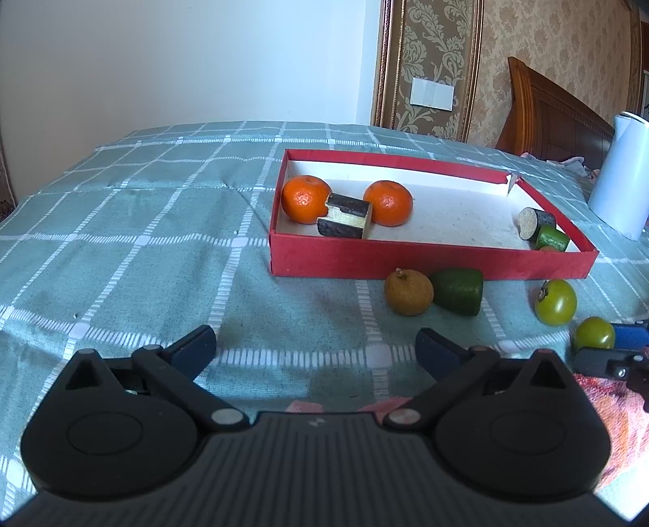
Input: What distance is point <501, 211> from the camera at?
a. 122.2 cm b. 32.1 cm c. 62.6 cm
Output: b.
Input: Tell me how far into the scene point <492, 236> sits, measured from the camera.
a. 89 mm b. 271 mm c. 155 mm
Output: b.
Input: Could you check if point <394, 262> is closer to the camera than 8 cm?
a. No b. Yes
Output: a.
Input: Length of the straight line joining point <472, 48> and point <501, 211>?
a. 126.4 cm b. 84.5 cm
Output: b.
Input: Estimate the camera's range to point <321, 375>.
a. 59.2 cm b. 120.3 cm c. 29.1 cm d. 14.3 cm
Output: d.
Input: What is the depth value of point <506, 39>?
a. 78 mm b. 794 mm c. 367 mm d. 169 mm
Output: b.
